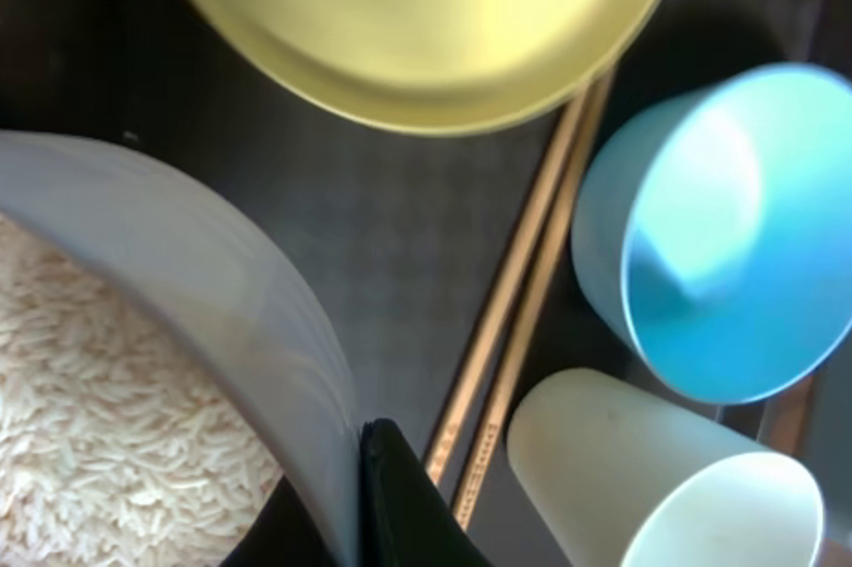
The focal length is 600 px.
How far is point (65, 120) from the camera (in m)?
0.181
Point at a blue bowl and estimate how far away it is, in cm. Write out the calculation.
Location: (733, 224)
Endpoints: (645, 111), (847, 330)
Apparent size = √((847 − 645)² + (330 − 111)²) = 298 px
Actual size ≈ 11.3 cm
Depth = focal length × actual size ÷ apparent size = 600 × 11.3 ÷ 298 = 22.8 cm
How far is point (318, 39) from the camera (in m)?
0.194
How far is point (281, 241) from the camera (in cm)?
20.7
